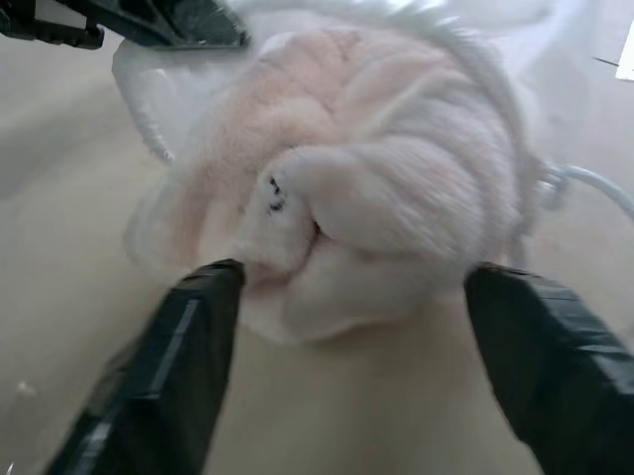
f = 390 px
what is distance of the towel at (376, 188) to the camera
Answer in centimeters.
8.2 centimeters
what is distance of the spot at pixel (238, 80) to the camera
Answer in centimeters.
12.4 centimeters
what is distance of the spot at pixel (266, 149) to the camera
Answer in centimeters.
11.4 centimeters
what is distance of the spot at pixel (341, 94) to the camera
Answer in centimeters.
11.7 centimeters
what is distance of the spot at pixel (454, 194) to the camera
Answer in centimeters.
8.2 centimeters
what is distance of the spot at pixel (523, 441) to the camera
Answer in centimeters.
7.2 centimeters
